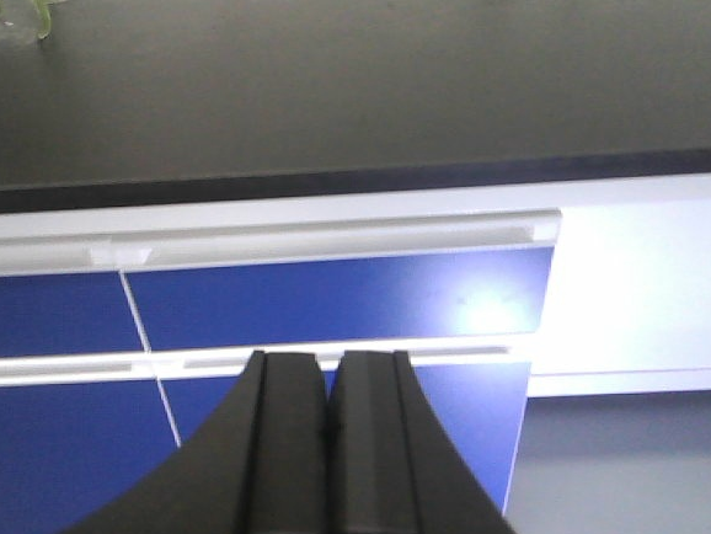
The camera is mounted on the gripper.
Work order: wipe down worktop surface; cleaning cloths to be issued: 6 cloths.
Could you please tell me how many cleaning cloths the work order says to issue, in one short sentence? The work order says to issue 6 cloths.
Which is further off, the spot at pixel 411,188 or the spot at pixel 570,322? The spot at pixel 570,322.
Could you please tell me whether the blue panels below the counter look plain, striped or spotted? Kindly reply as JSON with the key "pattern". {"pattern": "plain"}
How far away does the spot at pixel 26,87 sit from the point where this was shot? Use centimeters. Roughly 57.9 cm.
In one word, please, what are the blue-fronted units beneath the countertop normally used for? Storage
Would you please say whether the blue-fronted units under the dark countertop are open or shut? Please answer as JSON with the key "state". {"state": "shut"}
Determine whether the spot at pixel 690,335 is positioned farther from the camera than the blue cabinet doors at 325,295. (Y/N) Y.
Estimate how far from the lens the spot at pixel 486,450 is. Use centimeters. Roughly 73.2 cm.
